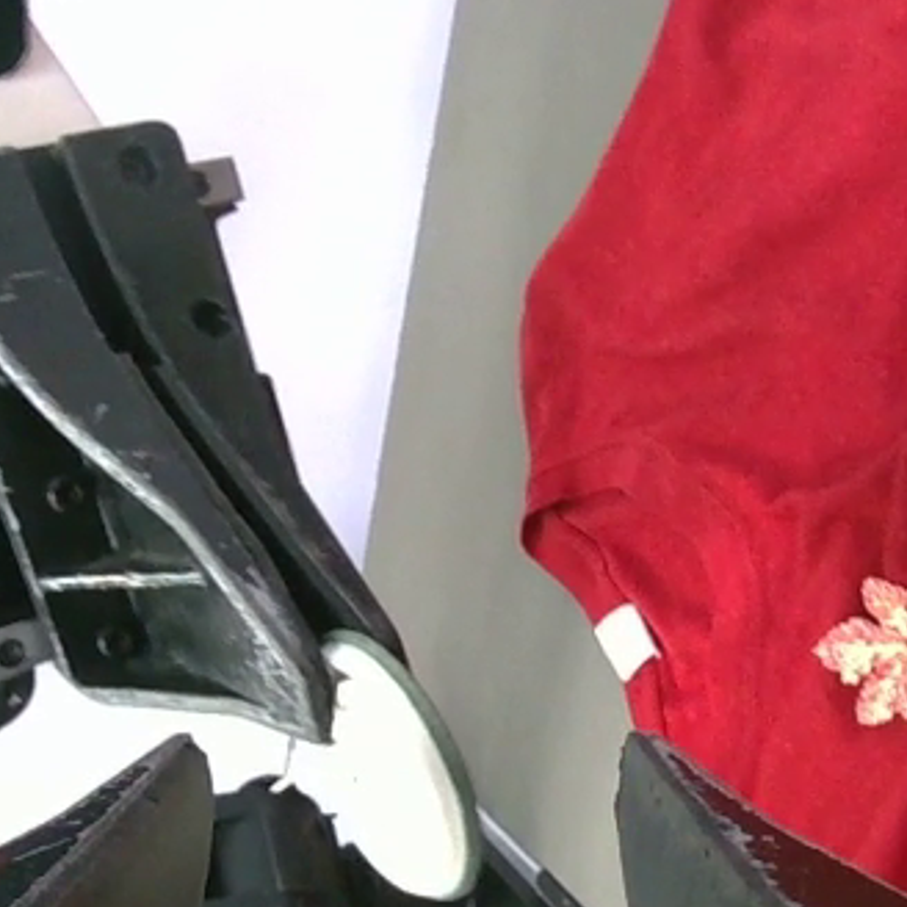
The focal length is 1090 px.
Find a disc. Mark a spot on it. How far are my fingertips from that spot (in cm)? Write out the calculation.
Where the fingertips would meet: at (414, 748), depth ≈ 14.9 cm
Disc: at (402, 761), depth ≈ 15.8 cm
Forward = object depth - fingertip depth = 15.8 - 14.9 = 0.9 cm
Right of the fingertips ≈ -0.2 cm
Down from the fingertips ≈ 0.3 cm
Total distance = sqrt(forward^2 + right^2 + down^2) = sqrt(0.9^2 + (-0.2)^2 + 0.3^2) = 1.0 cm
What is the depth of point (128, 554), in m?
0.203
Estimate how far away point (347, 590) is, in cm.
16.5
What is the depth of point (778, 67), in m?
0.371
